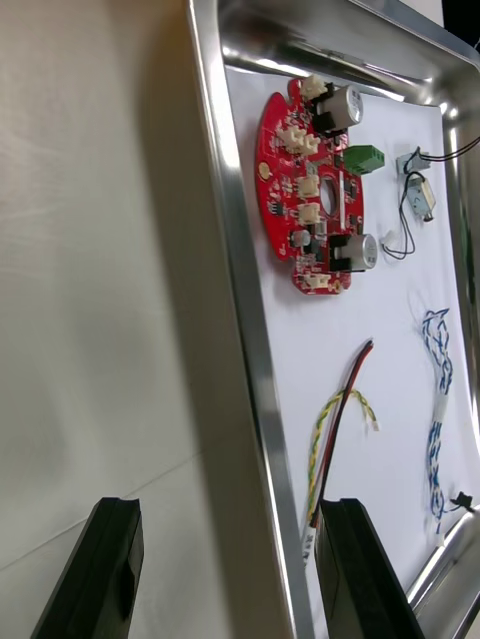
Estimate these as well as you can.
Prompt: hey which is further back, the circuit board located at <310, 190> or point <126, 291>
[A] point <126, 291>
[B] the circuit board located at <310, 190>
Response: B

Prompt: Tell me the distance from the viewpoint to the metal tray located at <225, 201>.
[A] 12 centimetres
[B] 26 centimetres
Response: A

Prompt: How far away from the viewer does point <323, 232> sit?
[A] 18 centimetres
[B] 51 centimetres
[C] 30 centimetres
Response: A

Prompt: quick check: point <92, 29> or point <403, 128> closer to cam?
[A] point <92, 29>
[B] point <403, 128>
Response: A

